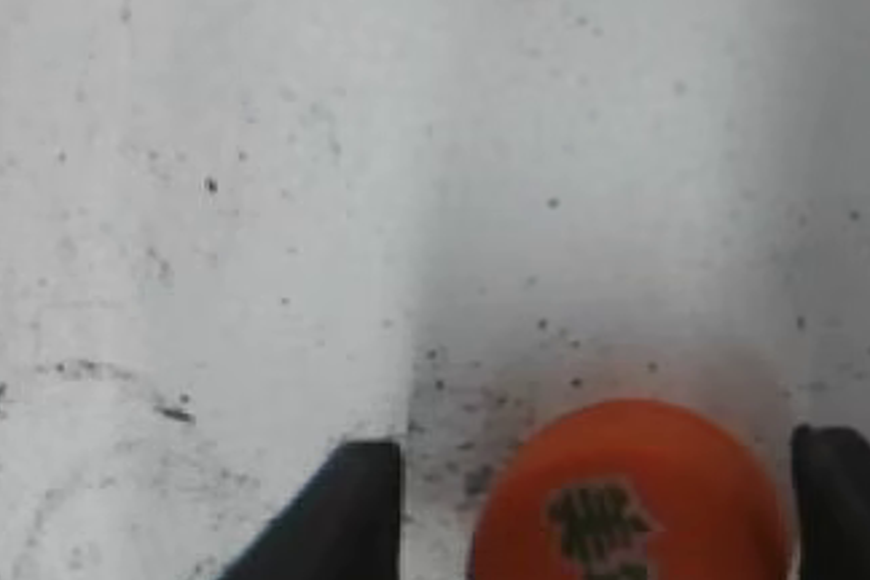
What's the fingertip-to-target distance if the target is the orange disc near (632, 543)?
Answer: About 0.6 centimetres from the orange disc near (632, 543).
